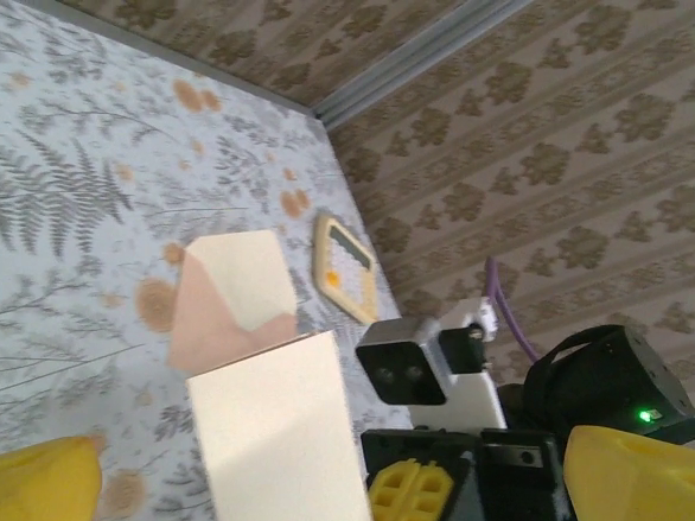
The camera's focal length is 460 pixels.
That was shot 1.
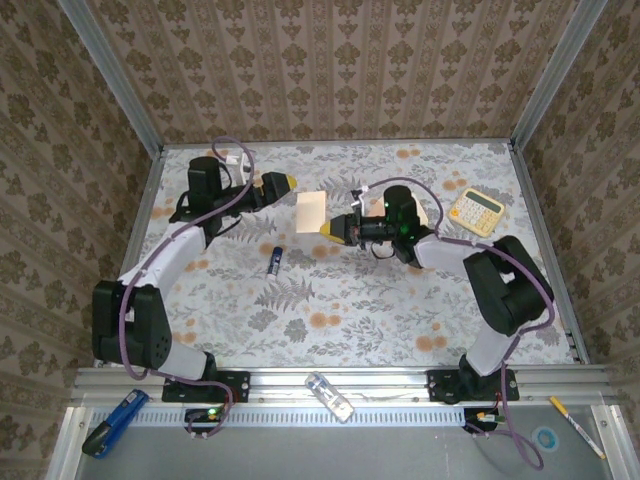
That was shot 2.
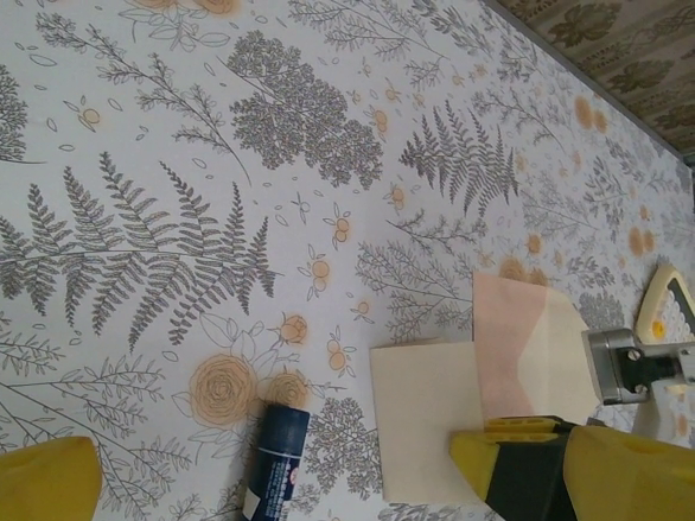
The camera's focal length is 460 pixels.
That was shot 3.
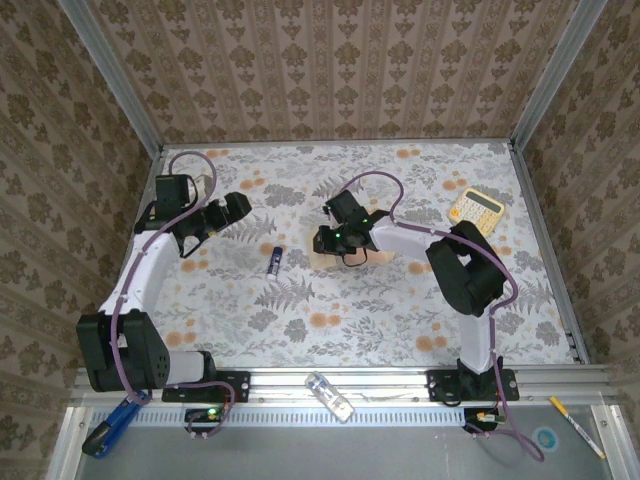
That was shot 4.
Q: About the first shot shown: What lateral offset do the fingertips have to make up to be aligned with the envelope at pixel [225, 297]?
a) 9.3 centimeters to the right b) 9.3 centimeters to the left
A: b) 9.3 centimeters to the left
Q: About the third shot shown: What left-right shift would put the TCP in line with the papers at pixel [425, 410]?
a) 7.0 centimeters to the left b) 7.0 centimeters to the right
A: b) 7.0 centimeters to the right
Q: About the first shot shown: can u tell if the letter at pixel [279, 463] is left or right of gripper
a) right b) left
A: b) left
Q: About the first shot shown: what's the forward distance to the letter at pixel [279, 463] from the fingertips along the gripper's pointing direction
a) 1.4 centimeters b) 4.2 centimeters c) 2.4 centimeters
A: b) 4.2 centimeters
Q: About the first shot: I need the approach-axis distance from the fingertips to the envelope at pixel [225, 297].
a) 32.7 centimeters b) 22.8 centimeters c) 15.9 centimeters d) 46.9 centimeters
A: a) 32.7 centimeters
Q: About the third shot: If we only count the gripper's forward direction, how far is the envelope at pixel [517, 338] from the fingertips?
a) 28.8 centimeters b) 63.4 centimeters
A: a) 28.8 centimeters
